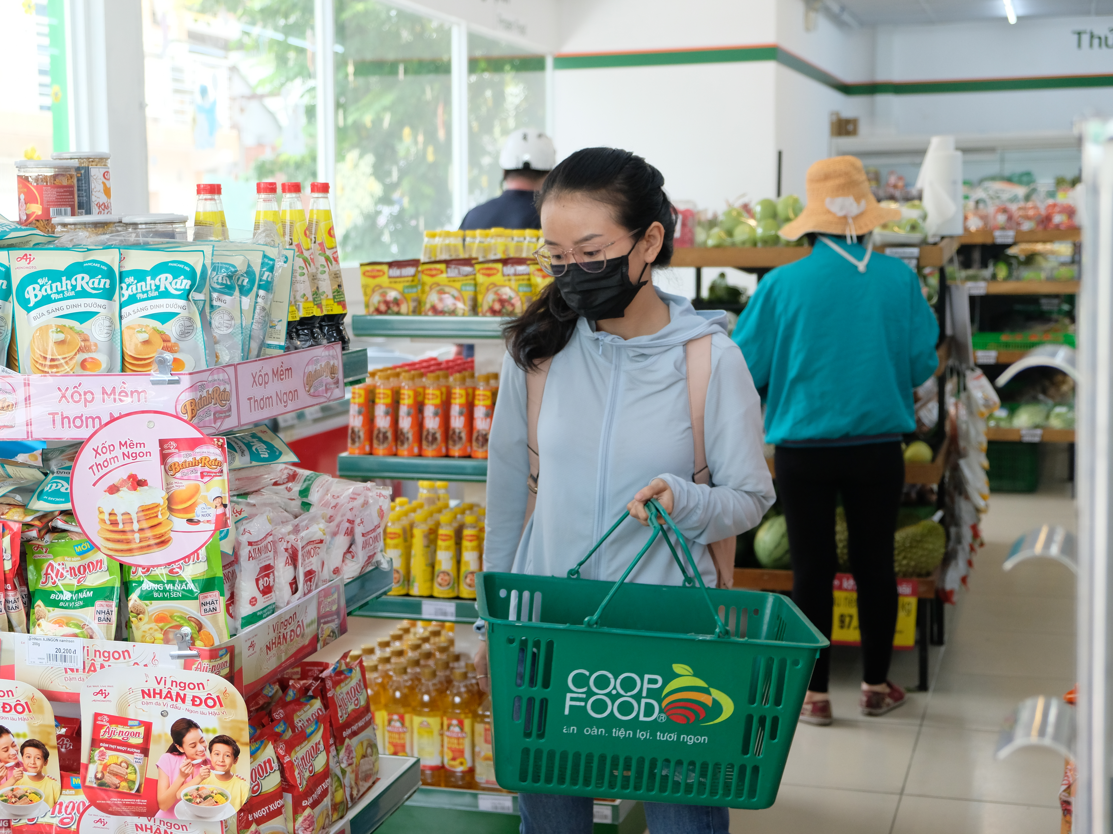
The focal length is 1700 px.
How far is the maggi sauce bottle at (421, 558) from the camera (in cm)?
410.1
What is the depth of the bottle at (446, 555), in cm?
402.4
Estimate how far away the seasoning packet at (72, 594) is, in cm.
229.6
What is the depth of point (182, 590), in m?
2.257
